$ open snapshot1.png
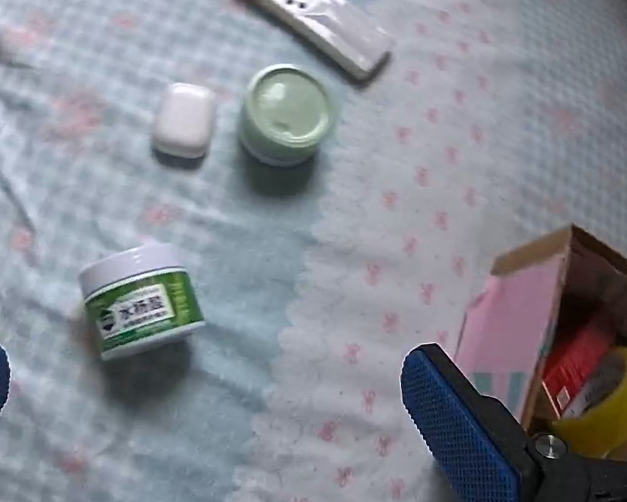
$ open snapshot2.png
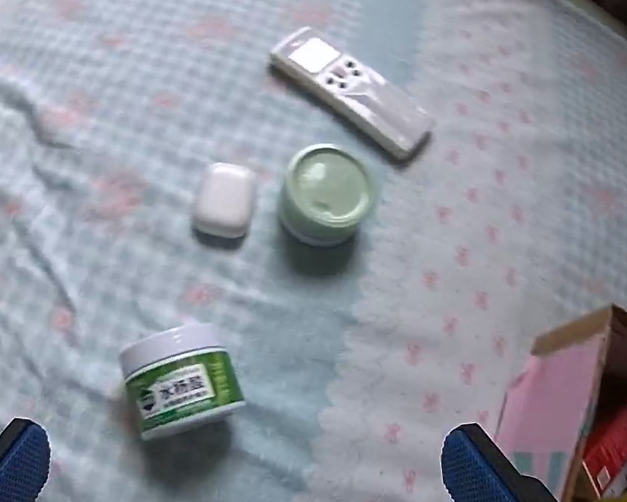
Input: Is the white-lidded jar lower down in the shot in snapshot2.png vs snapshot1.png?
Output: Yes.
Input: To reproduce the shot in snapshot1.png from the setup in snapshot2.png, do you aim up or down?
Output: Down.
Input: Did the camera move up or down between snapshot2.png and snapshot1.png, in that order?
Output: Down.
